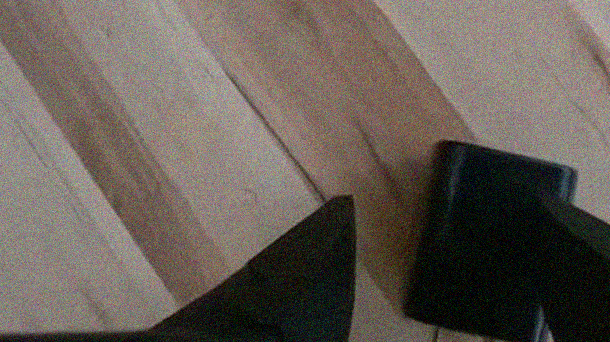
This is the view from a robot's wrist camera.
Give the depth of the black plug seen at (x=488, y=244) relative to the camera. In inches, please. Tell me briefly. About 4.5 in.
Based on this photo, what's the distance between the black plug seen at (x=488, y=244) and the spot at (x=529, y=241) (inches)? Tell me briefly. roughly 0.3 in
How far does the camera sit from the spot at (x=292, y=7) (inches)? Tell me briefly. 6.0 in from the camera.
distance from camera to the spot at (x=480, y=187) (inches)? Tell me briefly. 4.5 in from the camera.
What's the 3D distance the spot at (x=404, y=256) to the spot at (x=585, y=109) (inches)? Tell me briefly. I'd say 2.5 in.
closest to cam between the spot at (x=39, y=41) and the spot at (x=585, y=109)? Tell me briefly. I'd say the spot at (x=585, y=109).
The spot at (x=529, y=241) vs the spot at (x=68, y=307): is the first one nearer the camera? Yes
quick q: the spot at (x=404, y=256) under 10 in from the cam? Yes
